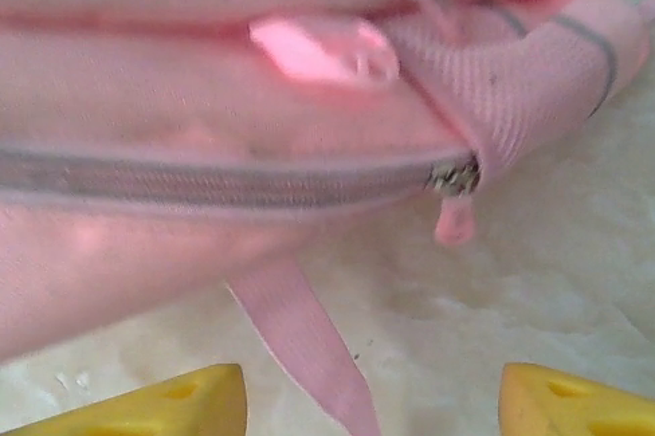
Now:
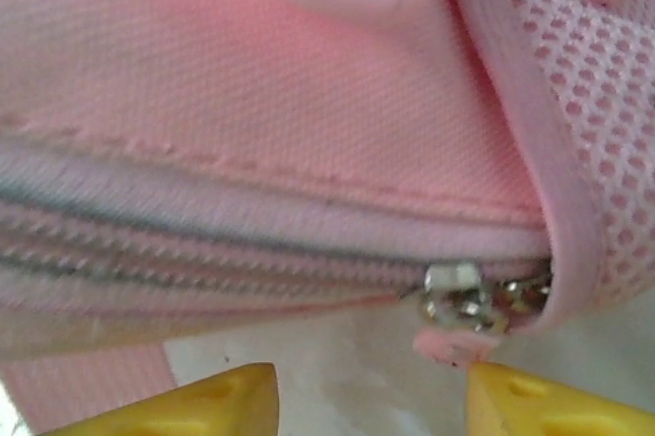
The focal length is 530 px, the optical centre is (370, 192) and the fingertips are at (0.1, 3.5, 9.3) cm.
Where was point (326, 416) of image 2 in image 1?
[391, 318]
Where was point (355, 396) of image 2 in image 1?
[404, 299]
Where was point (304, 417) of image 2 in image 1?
[377, 324]
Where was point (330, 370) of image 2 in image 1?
[381, 290]
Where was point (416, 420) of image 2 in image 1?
[449, 298]
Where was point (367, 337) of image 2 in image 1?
[396, 262]
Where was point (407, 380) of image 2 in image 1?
[434, 277]
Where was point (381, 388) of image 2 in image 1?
[419, 288]
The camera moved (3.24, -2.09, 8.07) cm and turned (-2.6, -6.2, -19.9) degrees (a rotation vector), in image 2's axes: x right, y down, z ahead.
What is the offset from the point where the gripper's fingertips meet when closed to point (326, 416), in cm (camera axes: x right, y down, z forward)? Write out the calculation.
In image 1: (391, 318)
Lens distortion: small
Corrected for the turn = (391, 318) rotated by (2.6, 6.2, 19.9) degrees = (407, 303)
Parallax in y = 303 - 416 = -113 px
Pixels from centre = 303 - 192 = 111 px
Depth = (focal length * move down - pixels from centre * move ahead) / parallax = (530 * (-2.09) - 111 * 8.07) / (-113) = (-1107.7 - 895.77) / (-113) = -2003.47 / (-113) = 17.7 cm
Right of the camera = (x - centre x) * depth / focal length = (326 - 370) * 17.7 / 530 = -1.5 cm
Down from the camera = (y - centre y) * depth / focal length = (416 - 192) * 17.7 / 530 = 7.5 cm
Offset = (right, down, depth) - fingertips = (-1.5, 7.5, 17.7) - (0.1, 3.5, 9.3) = (-1.6, 4.0, 8.4) cm
Between the fingers? no
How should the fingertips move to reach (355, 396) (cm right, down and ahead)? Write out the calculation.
In image 1: (404, 299)
Lens distortion: small
Corrected for the turn = (404, 299) rotated by (2.6, 6.2, 19.9) degrees = (426, 291)
Parallax in y = 291 - 396 = -105 px
Pixels from centre = 291 - 192 = 99 px
Depth = (focal length * move down - pixels from centre * move ahead) / parallax = (530 * (-2.09) - 99 * 8.07) / (-105) = (-1107.7 - 798.93) / (-105) = -1906.63 / (-105) = 18.2 cm
Right of the camera = (x - centre x) * depth / focal length = (355 - 370) * 18.2 / 530 = -0.5 cm
Down from the camera = (y - centre y) * depth / focal length = (396 - 192) * 18.2 / 530 = 7.0 cm
Offset = (right, down, depth) - fingertips = (-0.5, 7.0, 18.2) - (0.1, 3.5, 9.3) = (-0.6, 3.5, 8.9) cm
Between the fingers? no
